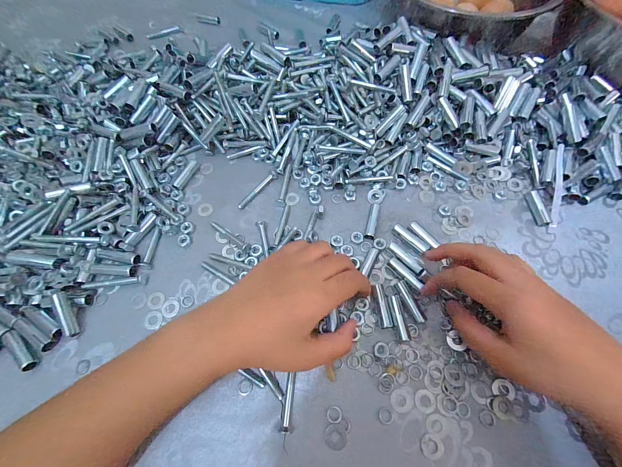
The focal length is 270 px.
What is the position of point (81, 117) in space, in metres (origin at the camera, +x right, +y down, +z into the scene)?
(-0.265, -0.134, 0.313)

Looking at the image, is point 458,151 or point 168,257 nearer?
point 168,257

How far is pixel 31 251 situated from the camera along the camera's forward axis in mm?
250

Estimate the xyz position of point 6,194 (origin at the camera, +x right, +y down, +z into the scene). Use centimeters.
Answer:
(-30.6, -4.0, 27.3)

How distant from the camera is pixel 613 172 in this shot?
29.3 cm

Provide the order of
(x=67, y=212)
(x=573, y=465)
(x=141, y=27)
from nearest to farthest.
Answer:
1. (x=573, y=465)
2. (x=67, y=212)
3. (x=141, y=27)

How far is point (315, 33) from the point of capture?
1.414 feet

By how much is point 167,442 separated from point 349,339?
160 mm

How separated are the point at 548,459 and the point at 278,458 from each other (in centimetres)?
20.0

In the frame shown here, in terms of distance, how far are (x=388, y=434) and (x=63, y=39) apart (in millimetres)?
687

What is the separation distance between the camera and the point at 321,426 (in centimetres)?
21.2

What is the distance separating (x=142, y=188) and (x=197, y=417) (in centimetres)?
23.2

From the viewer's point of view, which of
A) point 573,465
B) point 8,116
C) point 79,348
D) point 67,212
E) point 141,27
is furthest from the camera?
point 141,27

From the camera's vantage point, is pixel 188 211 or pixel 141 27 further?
pixel 141 27

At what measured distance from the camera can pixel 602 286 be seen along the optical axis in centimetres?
25.9

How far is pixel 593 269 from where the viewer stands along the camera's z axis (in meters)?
0.266

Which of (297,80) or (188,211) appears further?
(297,80)

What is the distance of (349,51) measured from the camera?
0.323 metres

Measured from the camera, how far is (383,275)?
0.264m

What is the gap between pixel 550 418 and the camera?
0.213 meters

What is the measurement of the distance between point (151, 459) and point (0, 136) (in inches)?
14.18

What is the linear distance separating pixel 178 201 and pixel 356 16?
1.342ft

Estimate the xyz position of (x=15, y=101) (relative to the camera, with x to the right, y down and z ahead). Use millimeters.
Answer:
(-342, -152, 314)
